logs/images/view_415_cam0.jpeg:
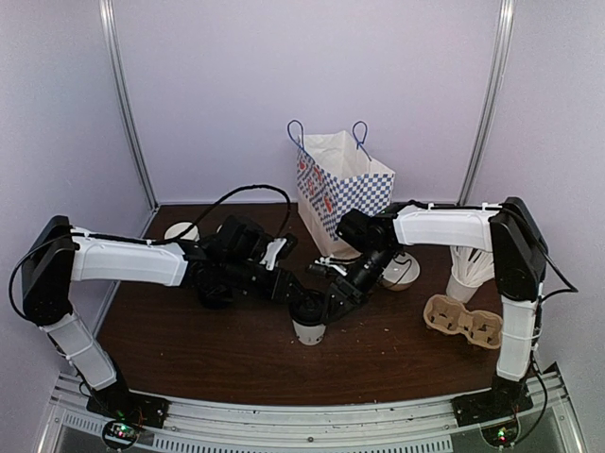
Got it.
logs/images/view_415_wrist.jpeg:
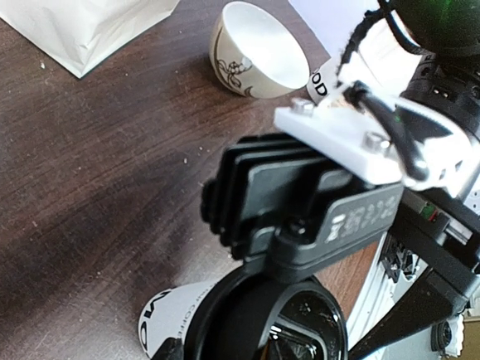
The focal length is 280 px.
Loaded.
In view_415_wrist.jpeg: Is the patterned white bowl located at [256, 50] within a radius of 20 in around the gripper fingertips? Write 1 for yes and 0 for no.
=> 1
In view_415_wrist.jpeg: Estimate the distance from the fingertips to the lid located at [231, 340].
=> 0.3 in
